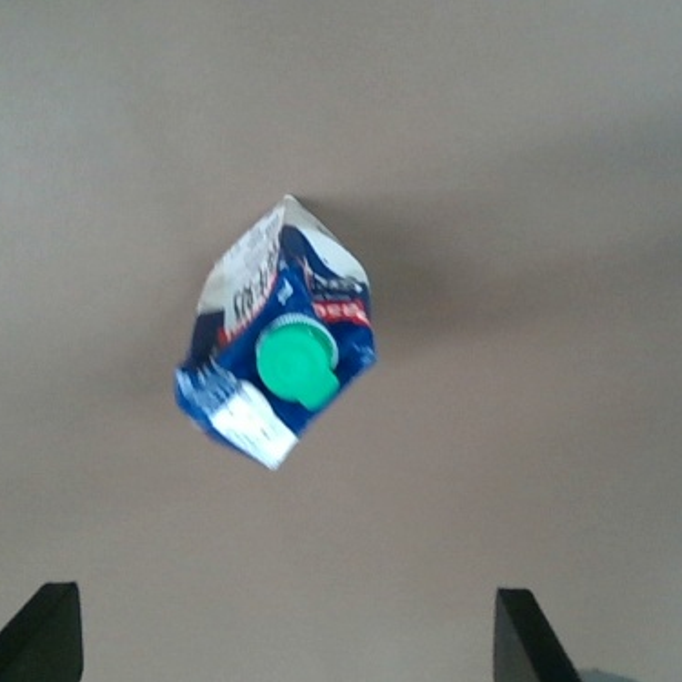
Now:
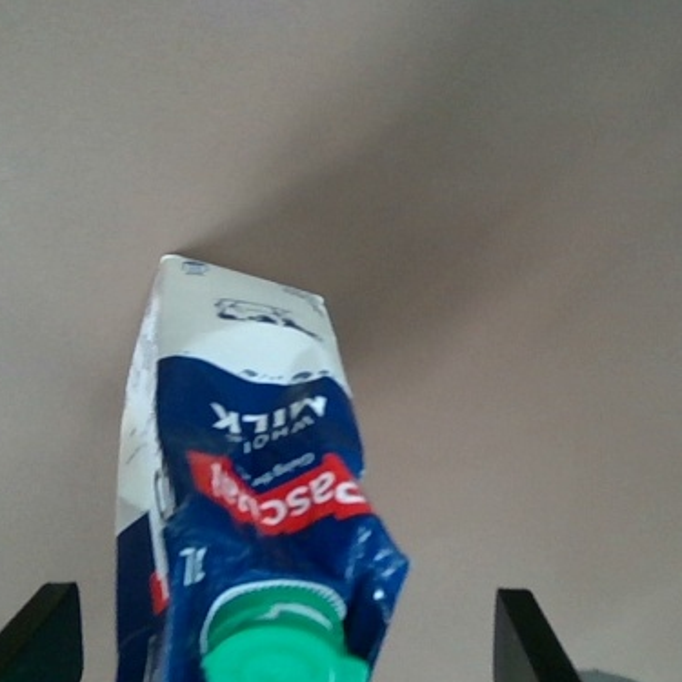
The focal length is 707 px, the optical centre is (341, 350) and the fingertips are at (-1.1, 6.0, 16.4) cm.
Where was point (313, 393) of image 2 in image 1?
[356, 284]
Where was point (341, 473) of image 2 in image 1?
[360, 308]
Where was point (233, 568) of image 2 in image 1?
[299, 306]
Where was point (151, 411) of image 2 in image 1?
[253, 257]
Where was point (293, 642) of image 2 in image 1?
[312, 350]
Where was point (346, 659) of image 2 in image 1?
[331, 374]
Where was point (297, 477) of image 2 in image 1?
[337, 302]
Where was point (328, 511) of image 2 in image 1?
[349, 319]
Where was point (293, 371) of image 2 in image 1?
[347, 274]
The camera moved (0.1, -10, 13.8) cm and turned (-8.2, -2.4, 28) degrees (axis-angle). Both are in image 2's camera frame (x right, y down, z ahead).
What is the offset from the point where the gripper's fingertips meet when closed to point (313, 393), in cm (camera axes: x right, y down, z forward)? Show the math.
Same point in image 1: (356, 284)
Lens distortion: small
With the camera's turn undone = (356, 284) rotated by (8.2, 2.4, -28) degrees = (327, 177)
Parallax in y = 177 - 393 = -216 px
Pixels from centre = 177 - 350 = -173 px
Depth = (focal length * move down - pixels from centre * move ahead) / parallax = (707 * (-10) - (-173) * 13.8) / (-216) = (-7070 - (-2387.4)) / (-216) = -4682.6 / (-216) = 21.7 cm
Right of the camera = (x - centre x) * depth / focal length = (313 - 341) * 21.7 / 707 = -0.9 cm
Down from the camera = (y - centre y) * depth / focal length = (393 - 350) * 21.7 / 707 = 1.3 cm
Offset = (right, down, depth) - fingertips = (-0.9, 1.3, 21.7) - (-1.1, 6.0, 16.4) = (0.2, -4.7, 5.3) cm
Between the fingers? no
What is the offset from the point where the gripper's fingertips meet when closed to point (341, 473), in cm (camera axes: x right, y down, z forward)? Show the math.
Same point in image 1: (360, 308)
Lens distortion: small
With the camera's turn undone = (360, 308) rotated by (8.2, 2.4, -28) degrees = (342, 197)
Parallax in y = 197 - 473 = -276 px
Pixels from centre = 197 - 350 = -153 px
Depth = (focal length * move down - pixels from centre * move ahead) / parallax = (707 * (-10) - (-153) * 13.8) / (-276) = (-7070 - (-2111.4)) / (-276) = -4958.6 / (-276) = 18.0 cm
Right of the camera = (x - centre x) * depth / focal length = (341 - 341) * 18.0 / 707 = 0.0 cm
Down from the camera = (y - centre y) * depth / focal length = (473 - 350) * 18.0 / 707 = 3.1 cm
Offset = (right, down, depth) - fingertips = (0.0, 3.1, 18.0) - (-1.1, 6.0, 16.4) = (1.1, -2.9, 1.6) cm
Between the fingers? no
